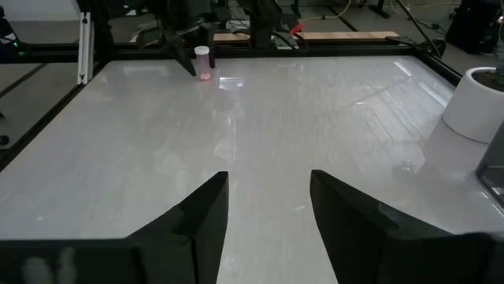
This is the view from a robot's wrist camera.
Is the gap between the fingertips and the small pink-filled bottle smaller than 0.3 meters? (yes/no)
no
